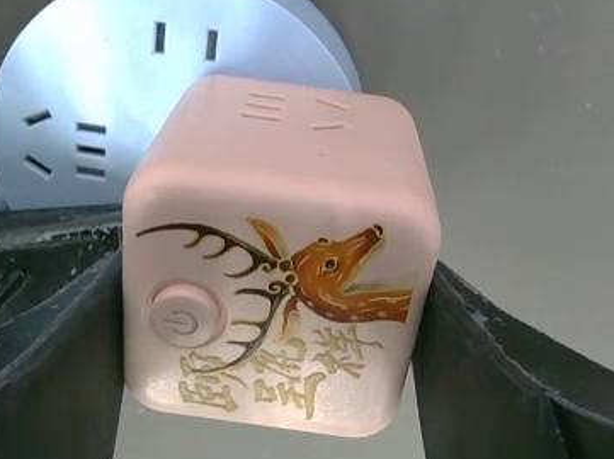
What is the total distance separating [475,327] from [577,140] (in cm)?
12.1

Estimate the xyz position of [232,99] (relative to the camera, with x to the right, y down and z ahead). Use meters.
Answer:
(-0.016, -0.029, 0.144)

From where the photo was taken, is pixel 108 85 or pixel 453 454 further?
pixel 108 85

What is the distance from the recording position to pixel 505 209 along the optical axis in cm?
21.3

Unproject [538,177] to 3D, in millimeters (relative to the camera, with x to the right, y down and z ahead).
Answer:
(72, -16, 208)

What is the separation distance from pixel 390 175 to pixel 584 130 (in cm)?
10.4

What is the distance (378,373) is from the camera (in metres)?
0.13

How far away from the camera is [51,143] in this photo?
181mm

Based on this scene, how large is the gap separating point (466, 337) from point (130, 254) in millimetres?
62

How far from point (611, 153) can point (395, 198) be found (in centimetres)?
11.5

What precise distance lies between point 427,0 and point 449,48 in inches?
0.60

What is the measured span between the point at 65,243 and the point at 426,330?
0.09 metres

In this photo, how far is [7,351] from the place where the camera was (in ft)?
0.30

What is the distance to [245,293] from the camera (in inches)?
4.98

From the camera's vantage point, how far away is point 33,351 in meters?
0.09

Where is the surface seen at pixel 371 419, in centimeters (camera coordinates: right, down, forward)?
(1.3, 3.9, 14.0)

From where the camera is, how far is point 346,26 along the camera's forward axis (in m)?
0.19

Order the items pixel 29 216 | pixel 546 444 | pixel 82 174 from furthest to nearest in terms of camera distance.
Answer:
pixel 82 174 > pixel 29 216 > pixel 546 444

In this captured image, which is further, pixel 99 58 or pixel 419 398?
pixel 99 58

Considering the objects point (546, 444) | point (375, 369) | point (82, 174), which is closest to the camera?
point (546, 444)

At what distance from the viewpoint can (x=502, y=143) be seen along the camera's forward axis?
0.20m

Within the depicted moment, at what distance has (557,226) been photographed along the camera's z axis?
0.21 m

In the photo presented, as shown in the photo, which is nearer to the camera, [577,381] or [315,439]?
[577,381]
